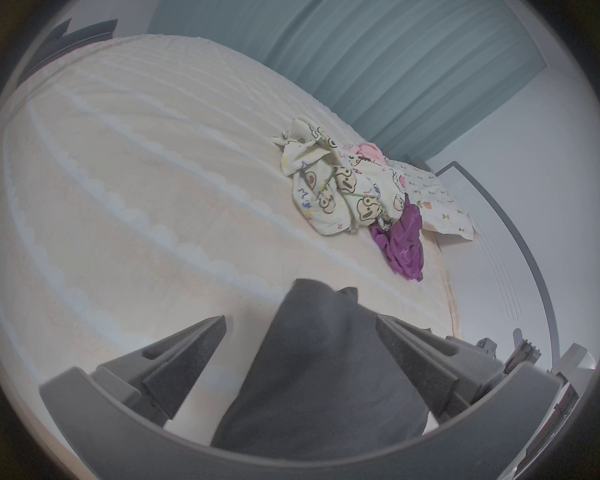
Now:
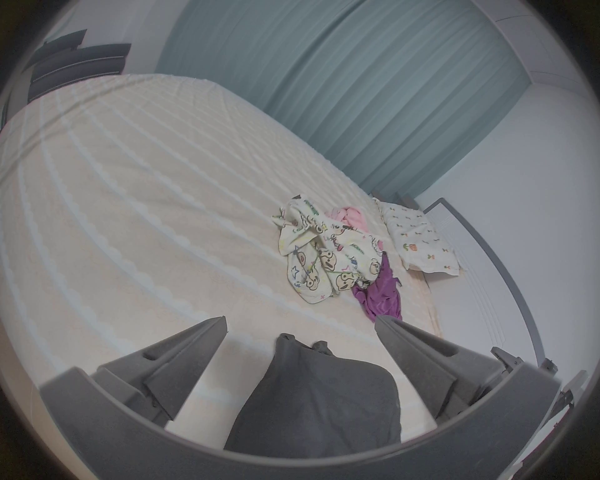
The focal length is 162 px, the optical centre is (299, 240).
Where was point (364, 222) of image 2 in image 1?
[381, 158]
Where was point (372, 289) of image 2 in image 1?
[396, 229]
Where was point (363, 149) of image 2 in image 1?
[372, 105]
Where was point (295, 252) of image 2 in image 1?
[302, 172]
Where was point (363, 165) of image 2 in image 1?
[371, 123]
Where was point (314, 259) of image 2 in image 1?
[328, 176]
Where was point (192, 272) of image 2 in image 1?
[159, 177]
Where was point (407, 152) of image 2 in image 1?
[419, 112]
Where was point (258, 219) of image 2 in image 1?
[256, 137]
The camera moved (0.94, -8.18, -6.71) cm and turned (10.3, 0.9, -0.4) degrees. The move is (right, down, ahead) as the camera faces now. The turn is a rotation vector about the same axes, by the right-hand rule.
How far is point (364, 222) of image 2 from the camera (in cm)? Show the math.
Match in image 1: (381, 158)
Lens distortion: too large to triangulate
Depth ≈ 45.1 cm
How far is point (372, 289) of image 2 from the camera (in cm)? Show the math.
Match in image 1: (396, 229)
Lens distortion: too large to triangulate
Depth ≈ 34.2 cm
